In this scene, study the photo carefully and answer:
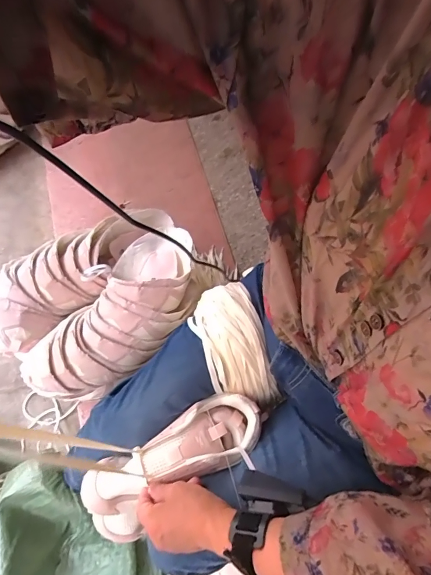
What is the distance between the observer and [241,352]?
18.89 inches

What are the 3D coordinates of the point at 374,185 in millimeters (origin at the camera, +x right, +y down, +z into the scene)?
(98, -62, 216)

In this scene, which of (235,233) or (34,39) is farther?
(235,233)

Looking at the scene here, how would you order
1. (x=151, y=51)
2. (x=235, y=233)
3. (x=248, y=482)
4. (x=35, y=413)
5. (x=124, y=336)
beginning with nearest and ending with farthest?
(x=151, y=51)
(x=248, y=482)
(x=124, y=336)
(x=35, y=413)
(x=235, y=233)

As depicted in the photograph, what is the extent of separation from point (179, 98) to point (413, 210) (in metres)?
0.157

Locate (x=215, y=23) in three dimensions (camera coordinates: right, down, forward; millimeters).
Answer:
(0, -136, 182)

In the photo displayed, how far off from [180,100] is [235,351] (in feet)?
1.088

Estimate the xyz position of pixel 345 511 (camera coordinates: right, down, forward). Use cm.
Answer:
(10.6, 18.3, 28.6)

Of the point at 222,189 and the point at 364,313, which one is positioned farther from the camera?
the point at 222,189

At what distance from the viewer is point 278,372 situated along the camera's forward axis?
408 mm

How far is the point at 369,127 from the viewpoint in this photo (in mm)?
207

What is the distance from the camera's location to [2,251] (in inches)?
43.87

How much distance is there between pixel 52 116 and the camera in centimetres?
17.7

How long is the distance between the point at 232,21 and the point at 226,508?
1.322 feet

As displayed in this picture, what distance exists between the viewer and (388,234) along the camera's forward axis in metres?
0.218

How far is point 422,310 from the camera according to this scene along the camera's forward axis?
0.207m

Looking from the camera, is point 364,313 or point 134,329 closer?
point 364,313

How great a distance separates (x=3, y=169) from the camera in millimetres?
1268

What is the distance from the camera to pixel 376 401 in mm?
252

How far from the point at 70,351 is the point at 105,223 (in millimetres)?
297

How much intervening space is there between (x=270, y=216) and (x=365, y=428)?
0.597 feet

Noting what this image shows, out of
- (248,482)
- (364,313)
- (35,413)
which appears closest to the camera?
(364,313)

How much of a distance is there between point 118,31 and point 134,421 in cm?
42.9
